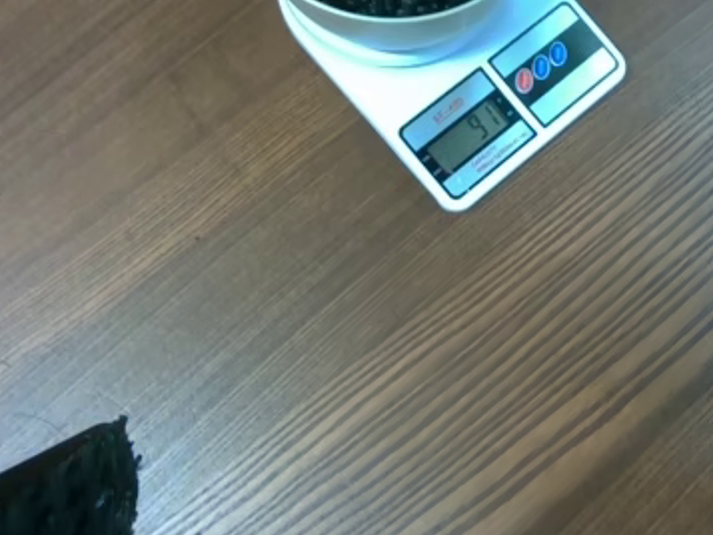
Measured against the claw, the bowl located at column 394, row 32 lies left.
The side-to-side move that centers the gripper on the display located at column 482, row 122 is 2 cm right.
The bowl lies at roughly 34 cm from the camera.
